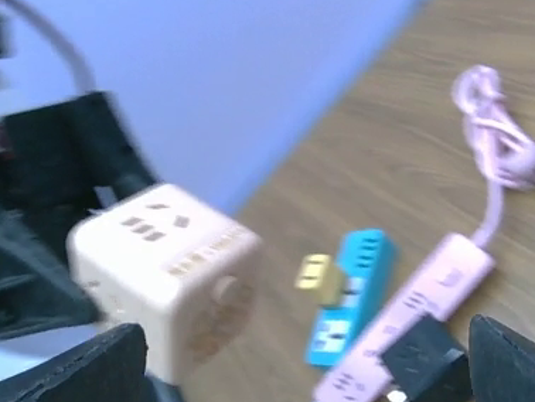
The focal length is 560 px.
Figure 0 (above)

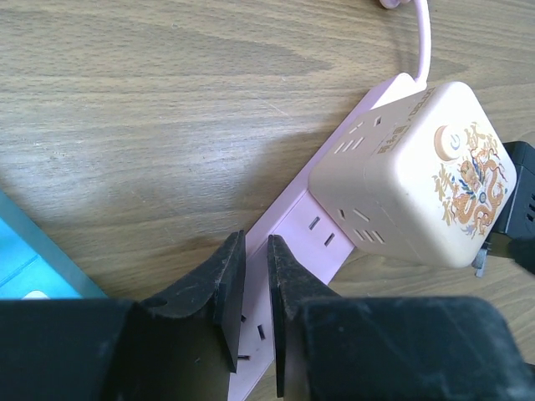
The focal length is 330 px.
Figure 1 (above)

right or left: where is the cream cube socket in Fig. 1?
Right
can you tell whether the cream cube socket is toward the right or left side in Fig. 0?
Left
